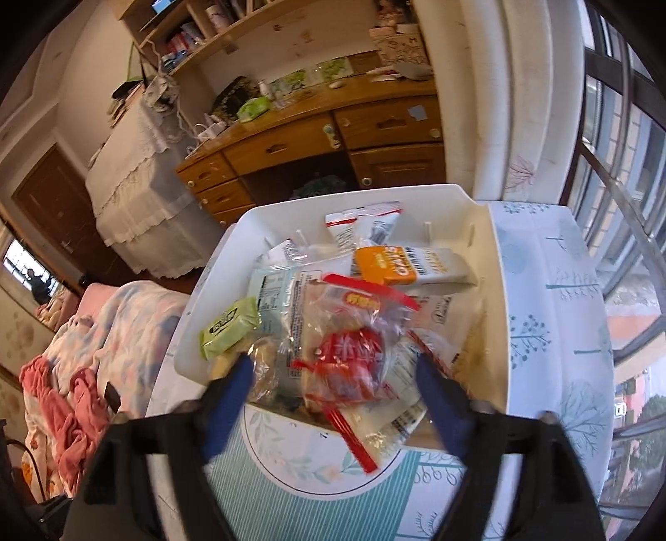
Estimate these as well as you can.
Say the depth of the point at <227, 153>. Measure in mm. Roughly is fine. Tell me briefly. 844 mm or so.
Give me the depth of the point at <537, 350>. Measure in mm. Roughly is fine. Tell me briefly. Approximately 192 mm.
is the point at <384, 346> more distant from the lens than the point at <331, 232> No
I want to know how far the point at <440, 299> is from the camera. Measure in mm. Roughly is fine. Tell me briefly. Around 198 mm.
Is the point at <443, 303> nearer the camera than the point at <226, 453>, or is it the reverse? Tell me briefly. The nearer one is the point at <443, 303>.
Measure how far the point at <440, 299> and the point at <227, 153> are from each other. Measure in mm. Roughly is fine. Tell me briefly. 983 mm or so.
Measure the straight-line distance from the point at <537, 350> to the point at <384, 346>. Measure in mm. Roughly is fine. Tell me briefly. About 178 mm, straight-line.
